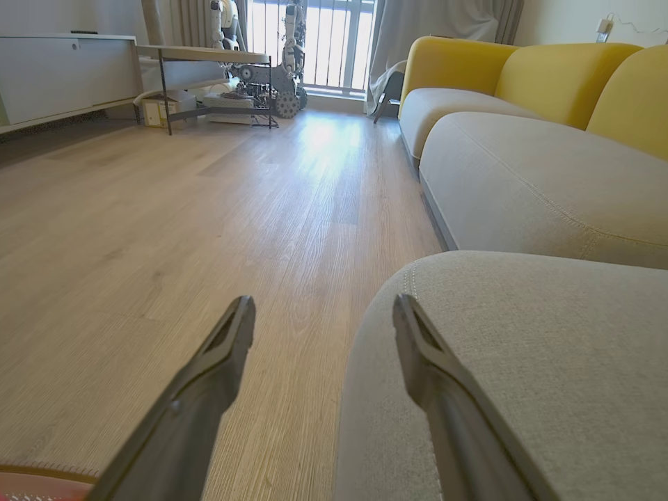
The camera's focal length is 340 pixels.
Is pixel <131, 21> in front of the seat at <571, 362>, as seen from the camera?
No.
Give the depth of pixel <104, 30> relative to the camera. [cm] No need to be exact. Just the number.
223
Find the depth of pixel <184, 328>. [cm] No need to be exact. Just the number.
69
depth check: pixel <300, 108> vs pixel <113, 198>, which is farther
pixel <300, 108>
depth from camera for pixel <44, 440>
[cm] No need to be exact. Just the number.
46
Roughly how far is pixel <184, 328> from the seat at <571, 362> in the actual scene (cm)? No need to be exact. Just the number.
66
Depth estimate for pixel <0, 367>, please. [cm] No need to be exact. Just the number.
56
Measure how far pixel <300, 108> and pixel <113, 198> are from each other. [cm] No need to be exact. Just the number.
239
